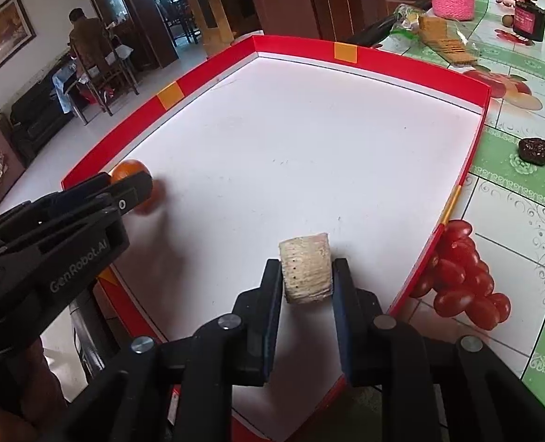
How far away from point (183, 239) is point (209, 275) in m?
0.03

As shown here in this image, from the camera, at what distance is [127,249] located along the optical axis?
17.9 cm

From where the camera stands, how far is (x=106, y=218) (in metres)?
0.10

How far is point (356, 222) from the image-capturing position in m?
0.15

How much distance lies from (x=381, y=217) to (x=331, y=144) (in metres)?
0.07

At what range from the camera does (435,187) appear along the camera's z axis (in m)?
0.14

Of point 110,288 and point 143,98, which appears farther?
point 143,98

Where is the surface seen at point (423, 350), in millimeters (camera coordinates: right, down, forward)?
(38, 35, 61)

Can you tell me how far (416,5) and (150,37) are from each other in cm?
345.5

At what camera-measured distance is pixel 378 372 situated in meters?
0.06

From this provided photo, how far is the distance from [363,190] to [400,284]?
5.9cm

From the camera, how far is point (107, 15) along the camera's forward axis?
297.1 centimetres

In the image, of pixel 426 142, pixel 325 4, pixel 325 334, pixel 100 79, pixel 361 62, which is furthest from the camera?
pixel 100 79

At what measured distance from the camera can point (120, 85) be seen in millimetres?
2797

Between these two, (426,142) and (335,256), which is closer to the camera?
(335,256)

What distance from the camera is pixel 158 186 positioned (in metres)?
0.20

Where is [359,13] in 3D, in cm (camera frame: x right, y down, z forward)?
(40.9, -103.0, 110.3)

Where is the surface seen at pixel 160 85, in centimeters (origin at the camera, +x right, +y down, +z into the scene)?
(-121.0, -137.6, 259.2)

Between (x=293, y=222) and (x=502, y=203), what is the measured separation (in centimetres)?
12.6

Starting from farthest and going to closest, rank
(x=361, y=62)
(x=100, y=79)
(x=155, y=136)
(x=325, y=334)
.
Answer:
(x=100, y=79) → (x=155, y=136) → (x=361, y=62) → (x=325, y=334)

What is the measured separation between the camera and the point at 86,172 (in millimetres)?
218

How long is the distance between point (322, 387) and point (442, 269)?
0.261 ft

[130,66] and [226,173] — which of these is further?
[130,66]
